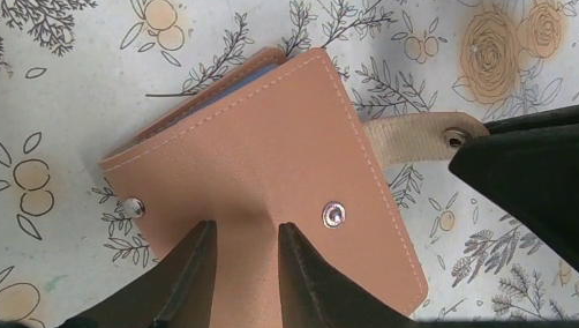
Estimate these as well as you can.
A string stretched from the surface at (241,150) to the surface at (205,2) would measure 5cm.
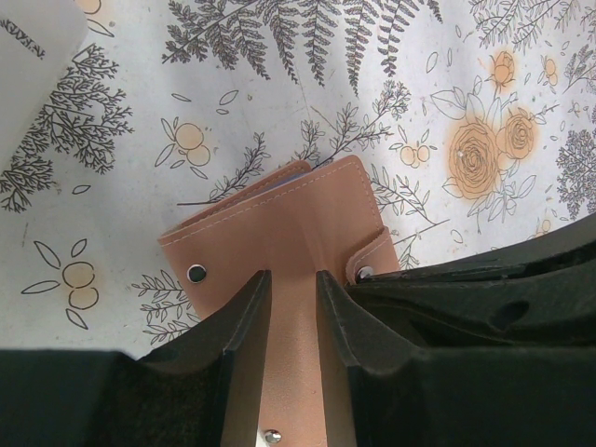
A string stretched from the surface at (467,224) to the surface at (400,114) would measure 7cm.
